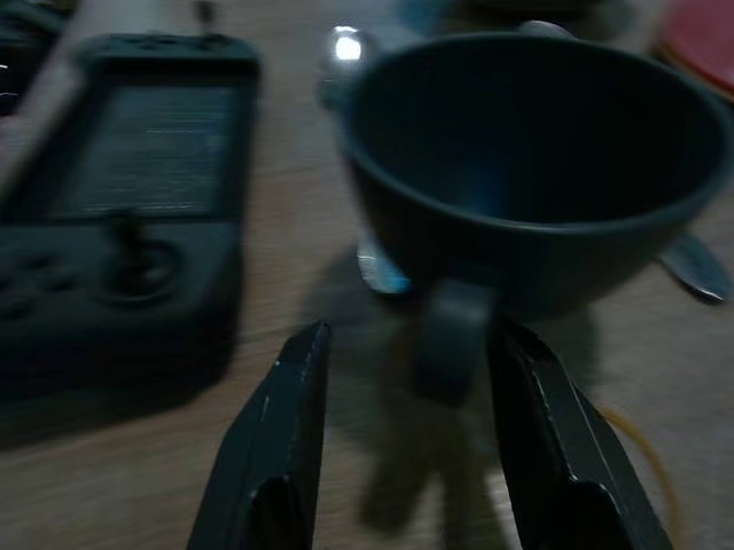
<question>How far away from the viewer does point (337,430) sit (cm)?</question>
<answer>13.3</answer>
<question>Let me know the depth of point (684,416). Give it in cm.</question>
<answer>13.6</answer>
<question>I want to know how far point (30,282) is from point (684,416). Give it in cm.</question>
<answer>19.0</answer>
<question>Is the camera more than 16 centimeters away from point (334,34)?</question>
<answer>yes</answer>
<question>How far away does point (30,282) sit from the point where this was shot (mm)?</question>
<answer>130</answer>
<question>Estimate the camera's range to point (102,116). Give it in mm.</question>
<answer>216</answer>
